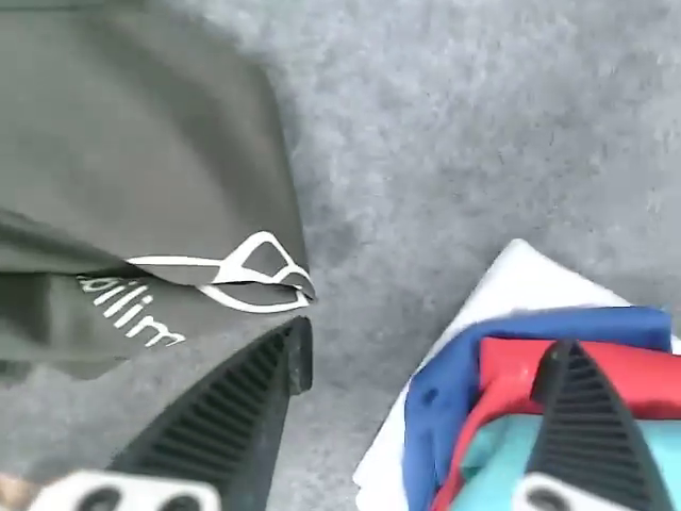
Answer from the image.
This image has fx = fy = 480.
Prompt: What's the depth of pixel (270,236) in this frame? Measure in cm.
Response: 19.6 centimeters

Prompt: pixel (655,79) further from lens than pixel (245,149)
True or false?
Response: true

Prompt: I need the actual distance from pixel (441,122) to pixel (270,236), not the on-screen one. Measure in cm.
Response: 10.1 centimeters

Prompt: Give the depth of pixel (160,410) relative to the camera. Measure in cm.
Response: 25.5 centimeters

